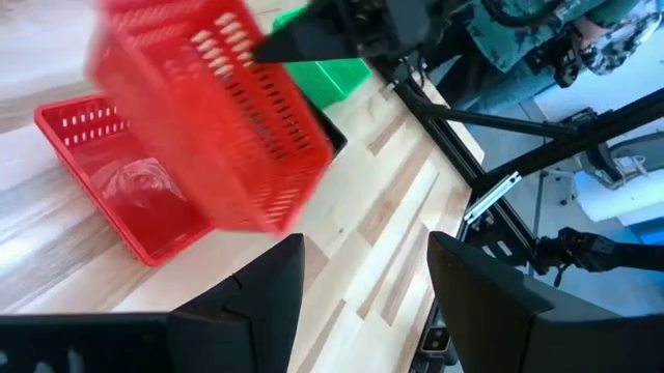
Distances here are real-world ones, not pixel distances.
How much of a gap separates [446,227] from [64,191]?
1.963 ft

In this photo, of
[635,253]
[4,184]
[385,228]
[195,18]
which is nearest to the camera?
[195,18]

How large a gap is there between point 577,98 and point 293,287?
5092mm

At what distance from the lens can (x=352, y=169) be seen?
56.0 centimetres

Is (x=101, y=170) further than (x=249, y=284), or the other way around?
(x=101, y=170)

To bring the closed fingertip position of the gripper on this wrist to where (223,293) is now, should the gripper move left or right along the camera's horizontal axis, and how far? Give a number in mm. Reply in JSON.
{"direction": "left", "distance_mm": 32}

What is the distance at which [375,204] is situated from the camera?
1.839 ft

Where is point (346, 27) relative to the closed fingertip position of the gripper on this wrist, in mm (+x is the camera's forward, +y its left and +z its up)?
(127, 2, 134)

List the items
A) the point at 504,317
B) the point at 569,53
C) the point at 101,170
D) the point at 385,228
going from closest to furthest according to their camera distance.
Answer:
the point at 504,317
the point at 101,170
the point at 385,228
the point at 569,53

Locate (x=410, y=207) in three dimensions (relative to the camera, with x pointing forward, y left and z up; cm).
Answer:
(61.8, -13.8, -3.2)

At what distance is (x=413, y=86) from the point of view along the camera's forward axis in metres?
0.78

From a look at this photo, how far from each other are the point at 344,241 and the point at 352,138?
0.651 feet

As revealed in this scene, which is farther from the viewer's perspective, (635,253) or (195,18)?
(635,253)

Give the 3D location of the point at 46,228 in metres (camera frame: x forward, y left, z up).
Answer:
(0.281, 0.244, -0.032)

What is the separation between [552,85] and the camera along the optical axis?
5.777 feet

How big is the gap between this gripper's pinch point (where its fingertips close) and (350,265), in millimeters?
374

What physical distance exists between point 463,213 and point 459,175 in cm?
10.5

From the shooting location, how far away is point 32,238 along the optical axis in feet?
0.90

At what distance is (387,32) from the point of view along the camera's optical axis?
22.8cm

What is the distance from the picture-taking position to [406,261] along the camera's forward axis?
54.9 centimetres

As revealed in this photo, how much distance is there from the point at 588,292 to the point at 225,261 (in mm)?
3625

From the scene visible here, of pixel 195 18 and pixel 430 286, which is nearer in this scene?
pixel 195 18

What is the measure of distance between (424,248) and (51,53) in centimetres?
57.1

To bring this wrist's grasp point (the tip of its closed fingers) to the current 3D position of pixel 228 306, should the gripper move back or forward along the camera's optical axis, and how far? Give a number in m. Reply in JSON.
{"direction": "back", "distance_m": 0.049}

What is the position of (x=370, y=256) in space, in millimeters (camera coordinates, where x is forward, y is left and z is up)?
(505, -54, -100)

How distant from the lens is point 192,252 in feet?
1.14

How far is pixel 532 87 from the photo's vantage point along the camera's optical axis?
180.1 centimetres
